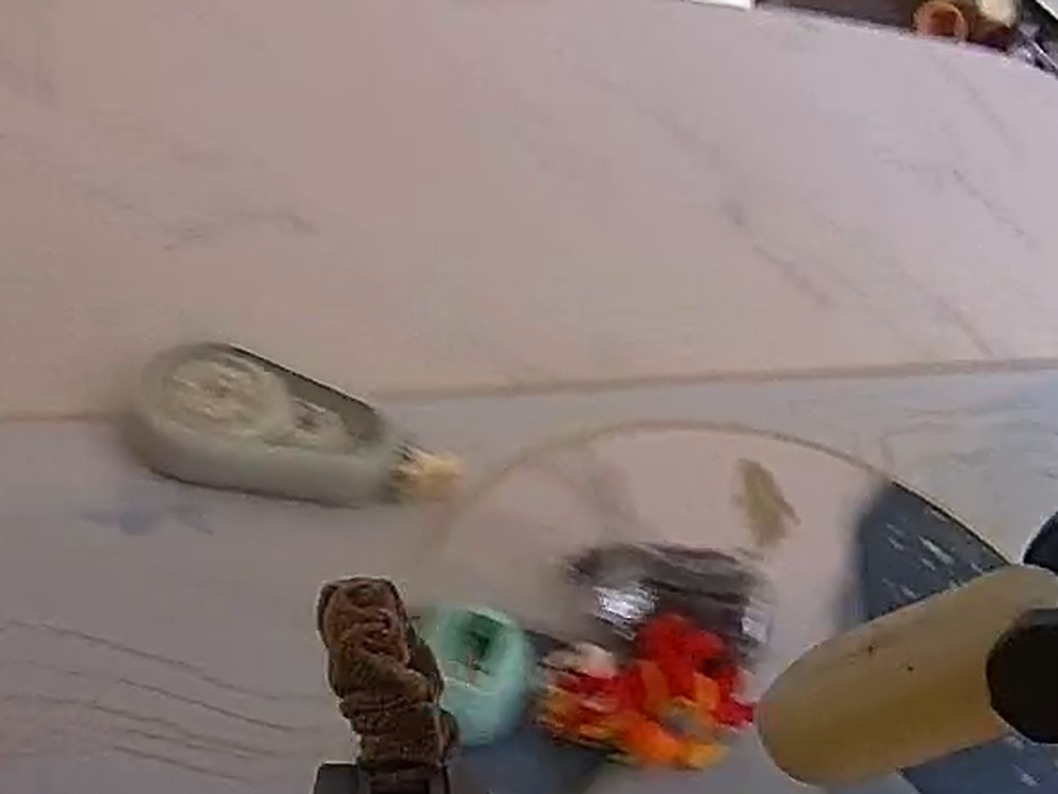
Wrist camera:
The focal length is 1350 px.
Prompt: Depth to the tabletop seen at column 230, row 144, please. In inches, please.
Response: Looks like 19.7 inches.

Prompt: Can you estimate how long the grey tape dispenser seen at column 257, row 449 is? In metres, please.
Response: 0.088 metres, roughly.

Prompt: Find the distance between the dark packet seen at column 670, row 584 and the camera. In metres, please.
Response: 0.349 metres from the camera.

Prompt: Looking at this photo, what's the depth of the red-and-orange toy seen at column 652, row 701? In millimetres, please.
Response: Around 332 millimetres.

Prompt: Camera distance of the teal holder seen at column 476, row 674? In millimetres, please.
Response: It's about 330 millimetres away.

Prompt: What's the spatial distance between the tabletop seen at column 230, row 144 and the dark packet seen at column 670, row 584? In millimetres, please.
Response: They're about 254 millimetres apart.

